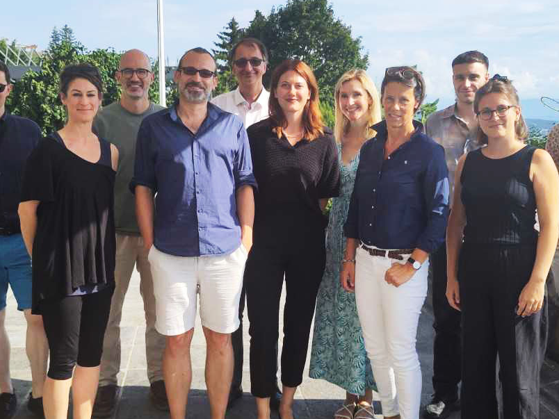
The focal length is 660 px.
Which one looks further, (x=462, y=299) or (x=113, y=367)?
(x=113, y=367)

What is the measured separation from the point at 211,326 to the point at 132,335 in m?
2.34

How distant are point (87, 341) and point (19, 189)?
0.97 metres

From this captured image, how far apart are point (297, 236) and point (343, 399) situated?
4.46 feet

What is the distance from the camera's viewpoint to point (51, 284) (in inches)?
121

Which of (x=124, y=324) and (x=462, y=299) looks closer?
(x=462, y=299)

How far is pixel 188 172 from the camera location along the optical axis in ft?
10.6

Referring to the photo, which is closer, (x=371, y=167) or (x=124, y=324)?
(x=371, y=167)

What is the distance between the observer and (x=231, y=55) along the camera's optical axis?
4.08 meters

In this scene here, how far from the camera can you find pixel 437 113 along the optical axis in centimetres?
429

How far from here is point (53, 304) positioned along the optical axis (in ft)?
10.2

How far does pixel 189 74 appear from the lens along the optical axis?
3331 millimetres

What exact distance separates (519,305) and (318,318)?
1195 mm

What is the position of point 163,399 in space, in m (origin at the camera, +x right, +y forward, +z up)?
(-0.72, 4.03, -1.18)

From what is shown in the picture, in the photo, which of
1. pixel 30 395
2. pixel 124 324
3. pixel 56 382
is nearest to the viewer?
pixel 56 382

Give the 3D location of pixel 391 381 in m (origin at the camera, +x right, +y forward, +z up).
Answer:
(0.60, 3.56, -0.93)

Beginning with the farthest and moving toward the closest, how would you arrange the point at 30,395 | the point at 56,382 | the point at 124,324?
the point at 124,324, the point at 30,395, the point at 56,382

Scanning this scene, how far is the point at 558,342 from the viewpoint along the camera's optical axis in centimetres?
484

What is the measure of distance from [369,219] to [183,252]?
971 millimetres

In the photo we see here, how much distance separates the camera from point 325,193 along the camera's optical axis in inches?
142

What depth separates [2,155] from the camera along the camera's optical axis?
358cm

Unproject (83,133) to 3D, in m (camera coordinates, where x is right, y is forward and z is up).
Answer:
(-0.97, 3.22, 0.38)

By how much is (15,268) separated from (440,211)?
7.74 feet
